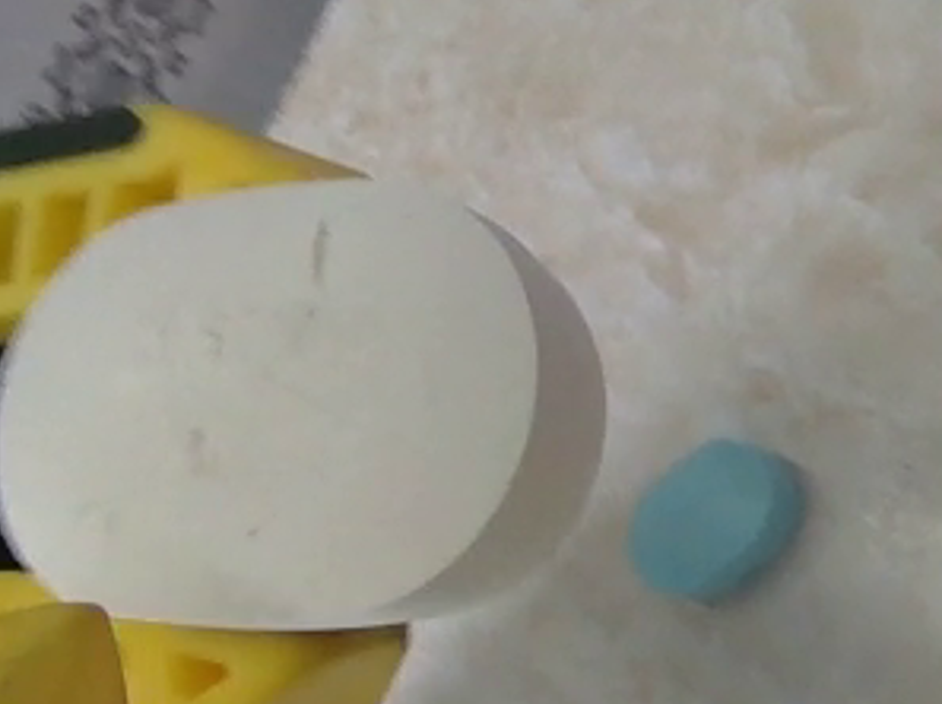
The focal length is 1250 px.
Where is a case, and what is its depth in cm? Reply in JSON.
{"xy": [277, 404], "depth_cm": 11.3}
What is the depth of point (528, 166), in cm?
55.8
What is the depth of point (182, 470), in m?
0.12
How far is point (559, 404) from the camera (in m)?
0.11
